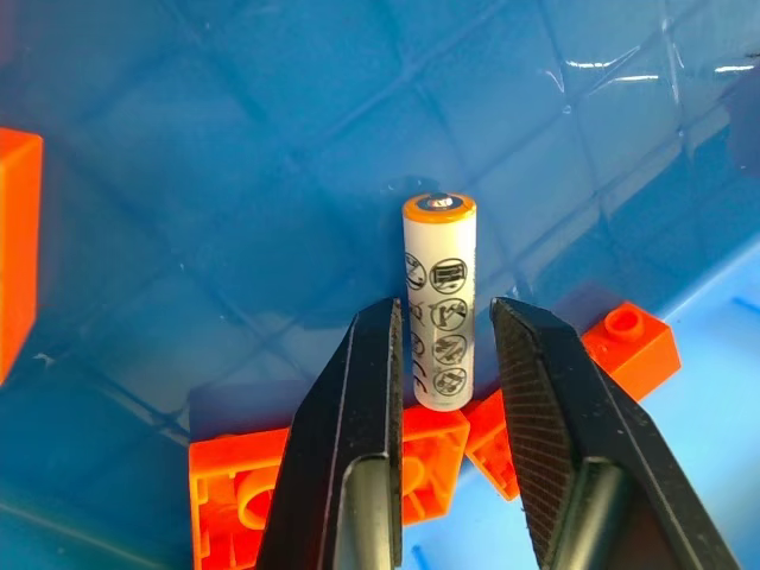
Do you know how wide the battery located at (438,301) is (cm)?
1.3 centimeters, roughly.
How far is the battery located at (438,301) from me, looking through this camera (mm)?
91 millimeters, roughly.
